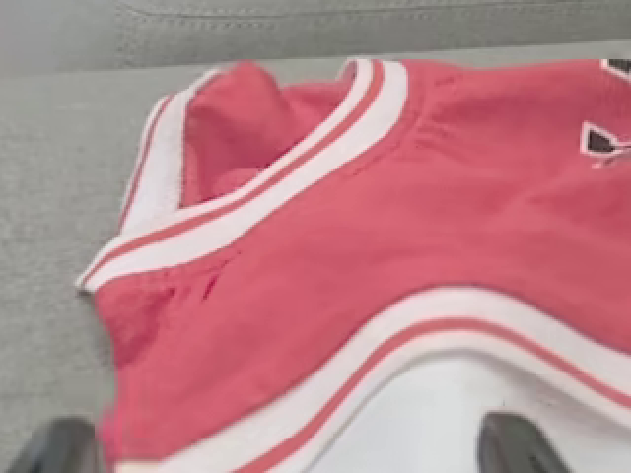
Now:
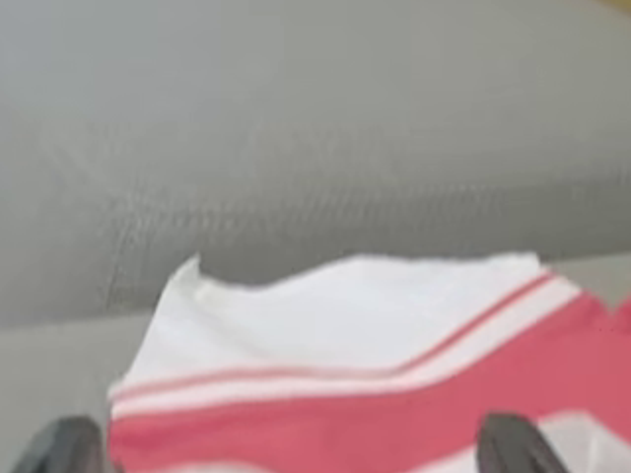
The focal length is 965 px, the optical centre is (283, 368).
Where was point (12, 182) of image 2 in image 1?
[45, 3]
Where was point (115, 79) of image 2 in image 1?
out of view
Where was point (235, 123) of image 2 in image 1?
out of view
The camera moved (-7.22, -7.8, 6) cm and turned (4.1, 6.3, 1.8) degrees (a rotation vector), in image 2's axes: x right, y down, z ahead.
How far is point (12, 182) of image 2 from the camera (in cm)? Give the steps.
In image 1: (45, 3)
Lens distortion: small
Without the rotation = (45, 3) rotated by (-4.1, -6.3, -1.8) degrees = (-74, 78)
Disparity in y = 78 - 182 = -104 px
Pixels from centre = 78 - 368 = -290 px
Depth = (focal length * move down - pixels from centre * move ahead) / disparity = (965 * (-7.8) - (-290) * 6) / (-104) = (-7527 - (-1740)) / (-104) = -5787 / (-104) = 55.6 cm
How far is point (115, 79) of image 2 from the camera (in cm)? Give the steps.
In image 1: out of view, so can't triangulate
Depth by eye ≈ 55.8 cm
